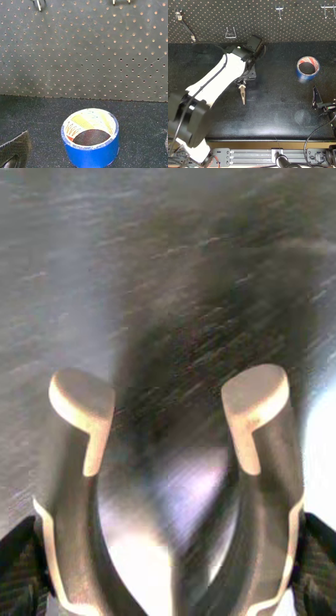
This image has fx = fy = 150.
the tape roll located at <89, 135> further than 20 cm from cam
A: No
B: Yes
Answer: B: Yes
depth of the pegboard located at <136, 56>
A: 152 cm
B: 69 cm
C: 31 cm
Answer: C: 31 cm
Is the point at <149, 157> farther from the camera than the point at <19, 106>, or is it the other way around?
A: the point at <149, 157>
B: the point at <19, 106>
Answer: B: the point at <19, 106>
Find the depth of the point at <95, 46>.
A: 19 cm
B: 33 cm
C: 56 cm
D: 95 cm
Answer: B: 33 cm
the depth at the point at <4, 133>?
A: 8 cm
B: 16 cm
C: 66 cm
D: 33 cm
Answer: D: 33 cm
